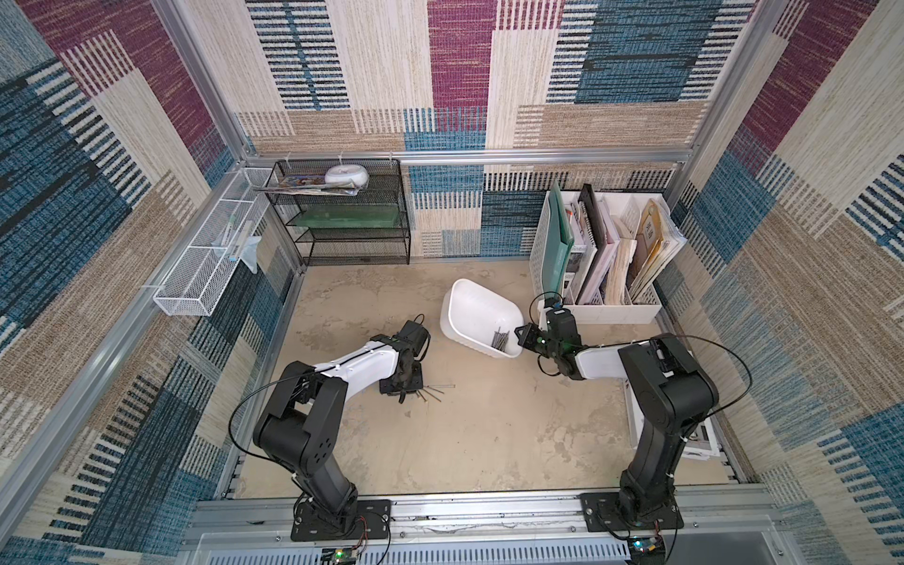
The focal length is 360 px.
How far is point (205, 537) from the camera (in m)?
0.730
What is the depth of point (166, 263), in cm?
68.7
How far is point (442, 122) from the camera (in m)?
0.900
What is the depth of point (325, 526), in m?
0.686
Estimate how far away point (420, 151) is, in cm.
96.1
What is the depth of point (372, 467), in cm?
82.0
